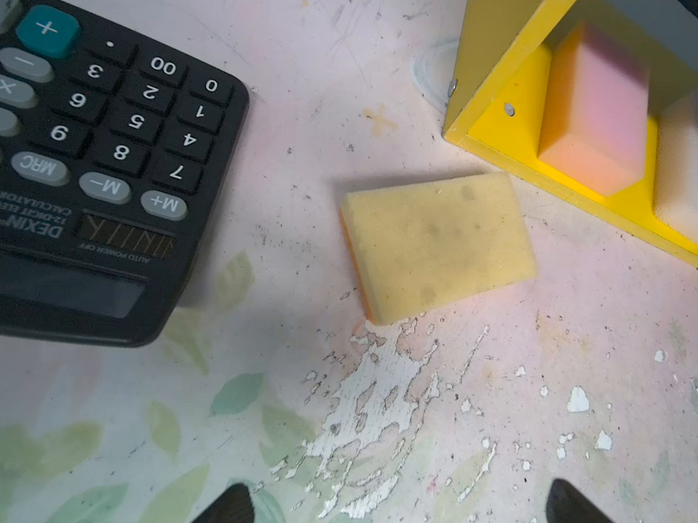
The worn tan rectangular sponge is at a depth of 19.3 centimetres.
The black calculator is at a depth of 13.5 centimetres.
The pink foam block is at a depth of 22.6 centimetres.
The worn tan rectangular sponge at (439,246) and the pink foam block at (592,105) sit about 15.1 centimetres from each other.
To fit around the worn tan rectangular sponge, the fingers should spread 6.8 centimetres.
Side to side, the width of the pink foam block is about 7.6 centimetres.
